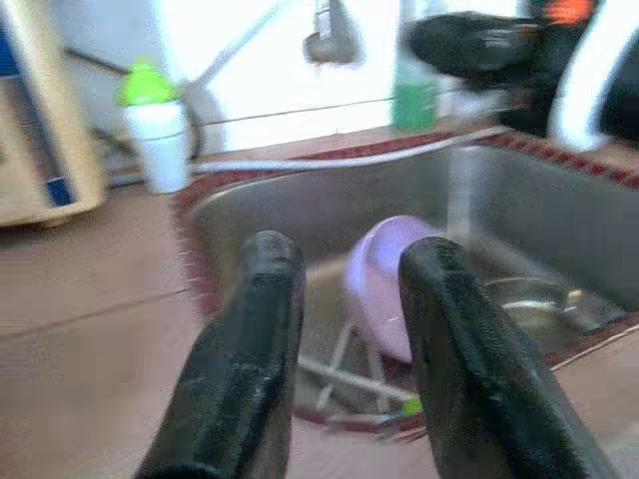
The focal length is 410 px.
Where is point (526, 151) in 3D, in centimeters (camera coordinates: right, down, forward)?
(25.1, -11.0, 49.5)

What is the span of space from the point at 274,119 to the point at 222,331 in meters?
0.47

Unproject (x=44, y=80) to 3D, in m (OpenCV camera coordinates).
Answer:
(-0.182, -0.105, 0.263)

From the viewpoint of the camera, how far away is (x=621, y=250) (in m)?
0.42

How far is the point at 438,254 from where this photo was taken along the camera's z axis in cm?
9.0

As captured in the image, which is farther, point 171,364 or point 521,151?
point 521,151

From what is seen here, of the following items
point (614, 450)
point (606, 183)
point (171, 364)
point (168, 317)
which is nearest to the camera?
point (614, 450)

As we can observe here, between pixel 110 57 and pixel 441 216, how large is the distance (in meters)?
0.43

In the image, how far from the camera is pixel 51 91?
26.9cm

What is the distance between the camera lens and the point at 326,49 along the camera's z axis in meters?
0.46

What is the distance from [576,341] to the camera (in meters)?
0.21

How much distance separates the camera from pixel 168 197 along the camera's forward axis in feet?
1.25

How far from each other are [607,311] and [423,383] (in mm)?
447

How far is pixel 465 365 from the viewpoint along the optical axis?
6.3 cm

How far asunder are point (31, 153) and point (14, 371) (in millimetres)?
151

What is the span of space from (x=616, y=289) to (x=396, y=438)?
1.285ft

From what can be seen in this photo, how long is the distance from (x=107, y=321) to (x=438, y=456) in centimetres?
21.0

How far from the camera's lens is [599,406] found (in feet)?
0.56

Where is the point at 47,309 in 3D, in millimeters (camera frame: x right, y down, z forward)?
(-163, 41, 239)

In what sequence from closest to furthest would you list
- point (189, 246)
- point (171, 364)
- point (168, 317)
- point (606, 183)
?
point (171, 364) → point (168, 317) → point (189, 246) → point (606, 183)

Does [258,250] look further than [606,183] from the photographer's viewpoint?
No

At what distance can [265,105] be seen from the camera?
0.49 meters

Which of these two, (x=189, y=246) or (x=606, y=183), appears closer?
(x=189, y=246)
